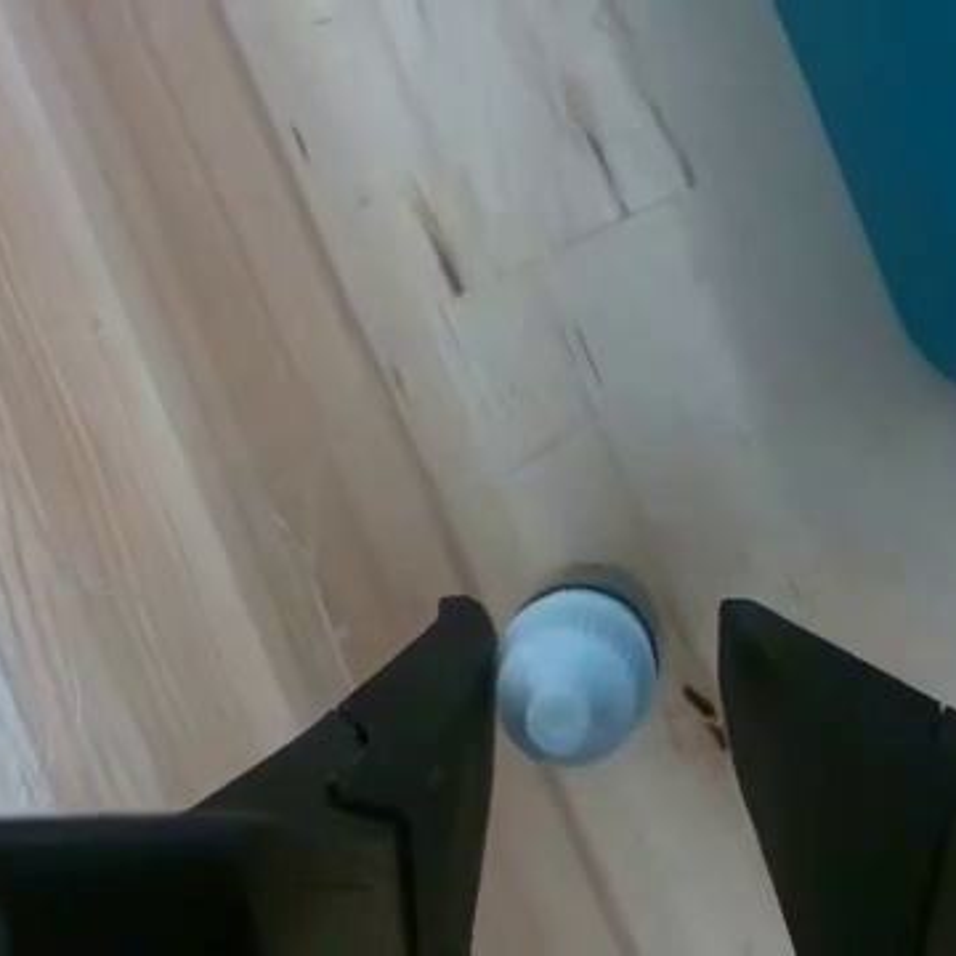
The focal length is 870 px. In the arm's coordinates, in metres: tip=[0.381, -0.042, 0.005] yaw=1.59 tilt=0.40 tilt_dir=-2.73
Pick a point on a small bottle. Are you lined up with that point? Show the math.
Small bottle: at (580, 649)
Where the gripper would land: (609, 631)
Offset right in the image ≈ -0.001 m
Offset up in the image ≈ 0.002 m
Image right, in the arm's axes = (cos(yaw), sin(yaw)) = (cos(1.59), sin(1.59)) = (-0.019, 1.000)
Image up, in the arm's axes = (-sin(yaw), cos(yaw)) = (-1.000, -0.019)
Move = offset right · image right + offset up · image up = -0.001 · (-0.019, 1.000) + 0.002 · (-1.000, -0.019) = (-0.002, -0.001) m
New position = tip + move = (0.381, -0.042) + (-0.002, -0.001) = (0.379, -0.043) m
Length of the move = √((-0.002)² + (-0.001)²) = 0.002 m
Lined up (within 0.02 m)? 0.002 < 0.02, so yes
